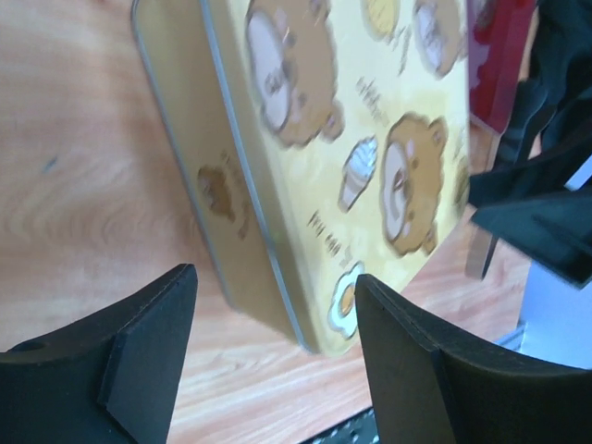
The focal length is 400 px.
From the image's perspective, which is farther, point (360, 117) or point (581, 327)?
point (581, 327)

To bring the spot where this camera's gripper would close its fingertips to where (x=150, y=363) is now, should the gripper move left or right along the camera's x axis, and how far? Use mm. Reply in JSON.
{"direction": "left", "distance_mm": 27}

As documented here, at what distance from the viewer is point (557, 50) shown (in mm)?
505

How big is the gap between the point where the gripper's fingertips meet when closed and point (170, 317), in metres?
0.047

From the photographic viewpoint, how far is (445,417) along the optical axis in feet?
0.221

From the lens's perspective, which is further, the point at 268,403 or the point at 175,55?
the point at 268,403

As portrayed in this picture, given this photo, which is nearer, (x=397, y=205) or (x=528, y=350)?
(x=397, y=205)

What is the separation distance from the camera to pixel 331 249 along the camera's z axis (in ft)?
0.607

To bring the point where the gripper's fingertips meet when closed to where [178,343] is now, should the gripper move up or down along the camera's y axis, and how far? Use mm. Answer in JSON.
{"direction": "down", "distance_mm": 18}

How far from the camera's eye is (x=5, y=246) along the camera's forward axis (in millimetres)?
142

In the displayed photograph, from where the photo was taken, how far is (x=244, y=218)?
17.0cm

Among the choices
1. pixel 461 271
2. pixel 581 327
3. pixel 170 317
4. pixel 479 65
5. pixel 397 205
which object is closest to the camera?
pixel 170 317

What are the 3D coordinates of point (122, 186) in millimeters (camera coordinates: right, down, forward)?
(-76, -16, 171)

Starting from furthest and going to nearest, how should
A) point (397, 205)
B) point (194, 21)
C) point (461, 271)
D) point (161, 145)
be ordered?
1. point (461, 271)
2. point (397, 205)
3. point (161, 145)
4. point (194, 21)

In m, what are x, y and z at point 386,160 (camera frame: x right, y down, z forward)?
(0.047, -0.032, 0.211)

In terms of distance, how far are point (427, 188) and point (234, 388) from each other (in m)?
0.171

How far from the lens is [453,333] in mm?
88

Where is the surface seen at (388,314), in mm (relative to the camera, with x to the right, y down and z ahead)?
(23, 23, 102)

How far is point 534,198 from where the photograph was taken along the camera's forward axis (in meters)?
0.262

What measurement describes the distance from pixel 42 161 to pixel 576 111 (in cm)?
72.3

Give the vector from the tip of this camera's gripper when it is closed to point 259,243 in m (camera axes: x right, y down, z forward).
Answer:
(-0.008, -0.011, 0.024)

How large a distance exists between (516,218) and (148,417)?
0.834ft

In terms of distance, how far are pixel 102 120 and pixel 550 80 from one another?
1.841 feet

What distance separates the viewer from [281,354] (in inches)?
10.63

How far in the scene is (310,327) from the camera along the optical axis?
0.183 m

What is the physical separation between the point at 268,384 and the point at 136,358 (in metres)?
0.198

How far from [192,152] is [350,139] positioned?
0.072 m
